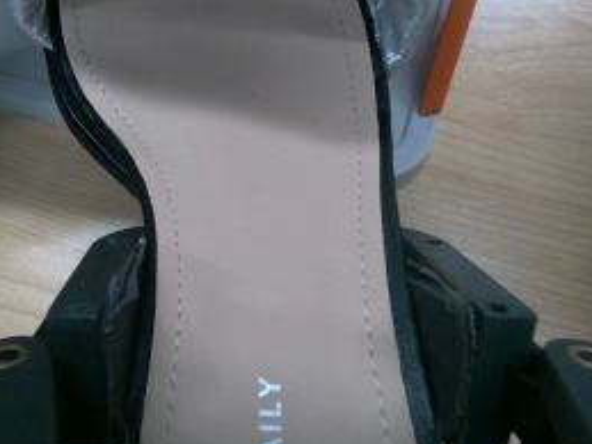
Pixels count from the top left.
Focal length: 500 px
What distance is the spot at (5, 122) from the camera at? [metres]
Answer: about 0.201 m
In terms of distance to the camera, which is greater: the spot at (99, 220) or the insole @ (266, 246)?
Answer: the spot at (99, 220)
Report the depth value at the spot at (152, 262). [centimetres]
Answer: about 8.2 cm
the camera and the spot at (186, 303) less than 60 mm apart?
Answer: no
